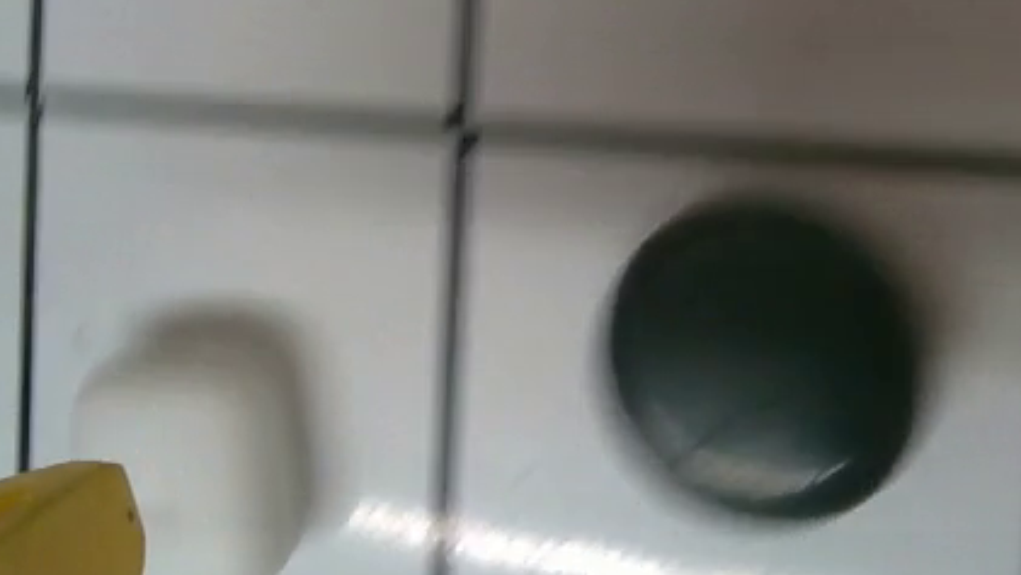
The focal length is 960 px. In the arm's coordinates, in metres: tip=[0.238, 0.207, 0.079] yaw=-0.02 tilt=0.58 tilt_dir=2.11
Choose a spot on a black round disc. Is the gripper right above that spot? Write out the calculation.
Black round disc: at (765, 338)
Where the gripper would land: (695, 388)
Offset right in the image ≈ 0.010 m
Offset up in the image ≈ 0.008 m
Image right, in the arm's axes = (cos(yaw), sin(yaw)) = (cos(-0.02), sin(-0.02)) = (1.000, -0.020)
Image up, in the arm's axes = (-sin(yaw), cos(yaw)) = (0.020, 1.000)
Move = offset right · image right + offset up · image up = 0.010 · (1.000, -0.020) + 0.008 · (0.020, 1.000) = (0.010, 0.008) m
Target = tip + move = (0.238, 0.207) + (0.010, 0.008) = (0.248, 0.215) m
Length of the move = √(0.010² + 0.008²) = 0.013 m
Lined up (within 0.02 m)? 0.013 < 0.02, so yes
